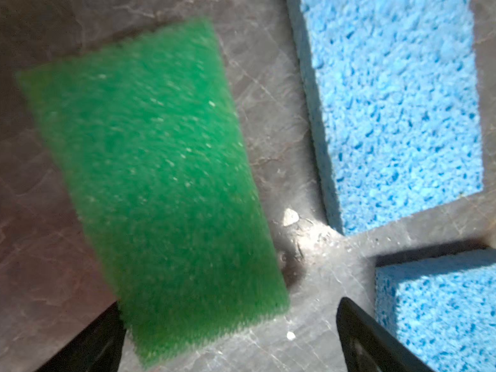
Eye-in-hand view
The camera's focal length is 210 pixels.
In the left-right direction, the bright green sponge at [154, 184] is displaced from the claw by 0.03m to the left.
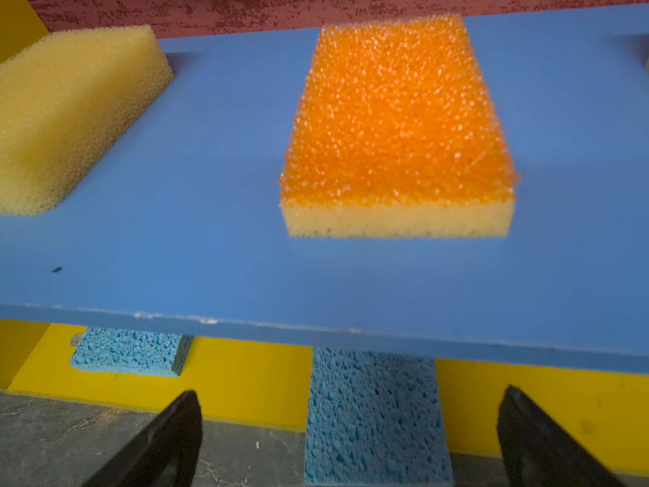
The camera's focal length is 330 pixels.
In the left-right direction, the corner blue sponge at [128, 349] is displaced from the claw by 0.14m to the left.
